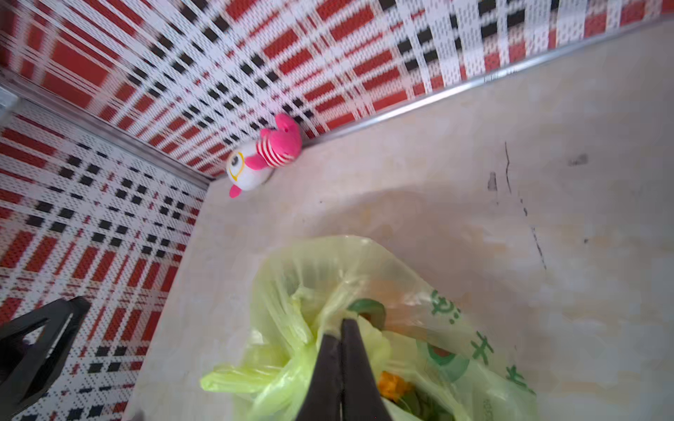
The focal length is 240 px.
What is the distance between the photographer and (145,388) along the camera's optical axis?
0.506 m

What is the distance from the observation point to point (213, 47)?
0.398 meters

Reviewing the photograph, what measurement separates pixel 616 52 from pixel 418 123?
218 mm

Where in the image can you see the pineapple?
(391, 384)

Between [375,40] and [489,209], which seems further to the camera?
[375,40]

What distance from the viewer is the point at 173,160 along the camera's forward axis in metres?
0.711

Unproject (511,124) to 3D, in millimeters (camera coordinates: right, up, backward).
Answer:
(215, 96, -293)

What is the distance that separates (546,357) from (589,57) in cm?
31.3

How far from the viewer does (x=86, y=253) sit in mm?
550

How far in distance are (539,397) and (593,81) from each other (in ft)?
1.016

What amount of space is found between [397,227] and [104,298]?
714 millimetres

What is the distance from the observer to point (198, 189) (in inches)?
30.71

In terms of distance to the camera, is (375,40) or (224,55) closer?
(375,40)

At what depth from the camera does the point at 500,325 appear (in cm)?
22.6

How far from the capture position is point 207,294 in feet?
1.687

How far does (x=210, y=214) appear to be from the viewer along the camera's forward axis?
0.651 metres

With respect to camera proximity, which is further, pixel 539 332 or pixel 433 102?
pixel 433 102

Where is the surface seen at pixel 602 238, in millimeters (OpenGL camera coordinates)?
(235, -26, -210)
